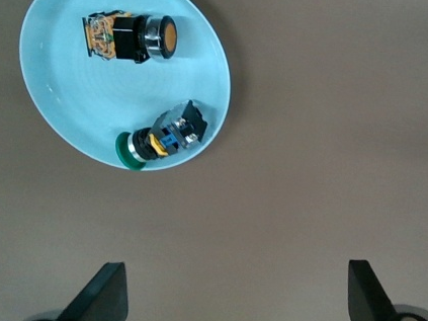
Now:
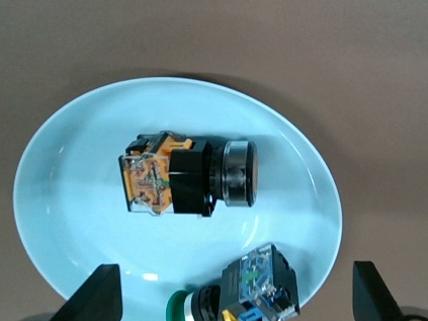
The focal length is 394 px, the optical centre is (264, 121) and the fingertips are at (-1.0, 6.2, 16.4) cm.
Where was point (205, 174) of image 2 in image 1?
[135, 31]
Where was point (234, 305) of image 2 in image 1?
[157, 130]
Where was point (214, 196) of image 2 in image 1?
[141, 49]
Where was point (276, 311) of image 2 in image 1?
[184, 136]
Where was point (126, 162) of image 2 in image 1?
[87, 21]
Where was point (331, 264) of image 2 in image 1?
[224, 112]
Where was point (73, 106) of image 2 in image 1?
out of view
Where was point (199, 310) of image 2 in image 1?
[137, 139]
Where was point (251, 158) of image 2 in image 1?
[165, 24]
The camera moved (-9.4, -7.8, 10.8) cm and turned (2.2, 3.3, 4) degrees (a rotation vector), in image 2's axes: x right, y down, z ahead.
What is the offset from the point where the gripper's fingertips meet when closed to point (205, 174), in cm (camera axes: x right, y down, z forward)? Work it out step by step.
Same point in image 1: (135, 31)
Lens distortion: small
Without the rotation = (135, 31) rotated by (-2.2, -3.3, -4) degrees = (105, 55)
Parallax in y = 55 − 174 = -119 px
Pixels from centre = 55 − 121 = -66 px
Depth = (focal length × move down − pixels from centre × move ahead) ÷ parallax = (394 × (-7.8) − (-66) × 10.8) ÷ (-119) = (-3073.2 − (-712.8)) ÷ (-119) = -2360.4 ÷ (-119) = 19.8 cm
Right of the camera = (x − centre x) × depth ÷ focal length = (205 − 264) × 19.8 ÷ 394 = -3.0 cm
Down from the camera = (y − centre y) × depth ÷ focal length = (174 − 121) × 19.8 ÷ 394 = 2.7 cm
Offset = (right, down, depth) − fingertips = (-3.0, 2.7, 19.8) − (-1.0, 6.2, 16.4) = (-2.0, -3.5, 3.4) cm
If I closed now, would that point be between the fingertips? no
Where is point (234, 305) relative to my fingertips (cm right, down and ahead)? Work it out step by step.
Same point in image 1: (157, 130)
Lens distortion: small
Without the rotation = (157, 130) rotated by (-2.2, -3.3, -4) degrees = (133, 154)
Parallax in y = 154 − 305 = -151 px
Pixels from centre = 154 − 121 = 33 px
Depth = (focal length × move down − pixels from centre × move ahead) ÷ parallax = (394 × (-7.8) − 33 × 10.8) ÷ (-151) = (-3073.2 − 356.4) ÷ (-151) = -3429.6 ÷ (-151) = 22.7 cm
Right of the camera = (x − centre x) × depth ÷ focal length = (234 − 264) × 22.7 ÷ 394 = -1.7 cm
Down from the camera = (y − centre y) × depth ÷ focal length = (305 − 121) × 22.7 ÷ 394 = 10.6 cm
Offset = (right, down, depth) − fingertips = (-1.7, 10.6, 22.7) − (-1.0, 6.2, 16.4) = (-0.7, 4.4, 6.3) cm
If I closed now, would that point be between the fingertips? no
